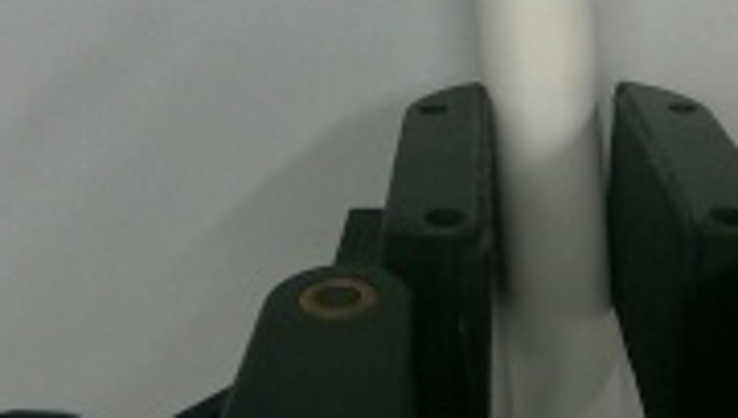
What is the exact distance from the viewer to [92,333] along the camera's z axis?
117 millimetres

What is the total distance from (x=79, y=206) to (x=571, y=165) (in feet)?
0.203

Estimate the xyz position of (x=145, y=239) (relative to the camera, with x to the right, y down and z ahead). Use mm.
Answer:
(-27, 4, 116)

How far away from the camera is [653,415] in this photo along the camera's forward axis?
0.082 meters

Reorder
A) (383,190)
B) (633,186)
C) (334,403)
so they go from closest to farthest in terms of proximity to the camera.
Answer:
(334,403), (633,186), (383,190)

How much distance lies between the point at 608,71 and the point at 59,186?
6.9 cm

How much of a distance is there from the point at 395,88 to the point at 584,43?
26 millimetres

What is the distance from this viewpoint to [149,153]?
11.5cm

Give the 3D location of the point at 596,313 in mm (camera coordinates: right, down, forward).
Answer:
(25, 11, 95)

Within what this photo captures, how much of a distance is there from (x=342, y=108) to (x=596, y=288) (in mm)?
39

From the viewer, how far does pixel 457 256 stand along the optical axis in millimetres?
75

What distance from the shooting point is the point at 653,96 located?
9.2 centimetres

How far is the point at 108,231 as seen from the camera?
11.6 centimetres

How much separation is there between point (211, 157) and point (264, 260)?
0.014 m

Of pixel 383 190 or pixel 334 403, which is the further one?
pixel 383 190

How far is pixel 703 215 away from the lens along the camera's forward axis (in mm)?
73

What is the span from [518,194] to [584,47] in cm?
1.7

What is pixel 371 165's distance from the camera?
0.366 ft

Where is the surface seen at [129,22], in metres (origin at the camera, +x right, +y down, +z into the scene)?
(-0.029, -0.023, 0.115)

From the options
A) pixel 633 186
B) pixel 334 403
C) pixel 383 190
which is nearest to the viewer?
pixel 334 403

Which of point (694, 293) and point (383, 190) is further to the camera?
point (383, 190)

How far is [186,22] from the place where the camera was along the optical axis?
11.4 centimetres
